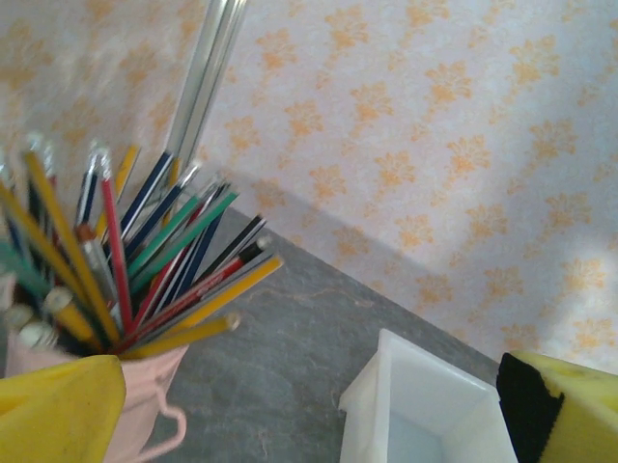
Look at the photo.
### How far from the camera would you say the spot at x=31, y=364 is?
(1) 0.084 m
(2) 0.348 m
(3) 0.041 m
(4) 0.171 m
4

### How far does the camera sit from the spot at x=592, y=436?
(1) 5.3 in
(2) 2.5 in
2

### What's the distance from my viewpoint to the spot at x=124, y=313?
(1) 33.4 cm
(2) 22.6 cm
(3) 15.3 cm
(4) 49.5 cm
2

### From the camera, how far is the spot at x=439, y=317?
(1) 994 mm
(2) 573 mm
2

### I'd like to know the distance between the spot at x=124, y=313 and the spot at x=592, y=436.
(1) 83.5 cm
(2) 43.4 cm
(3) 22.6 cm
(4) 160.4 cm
3

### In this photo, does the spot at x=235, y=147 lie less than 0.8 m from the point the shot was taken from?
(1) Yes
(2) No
1

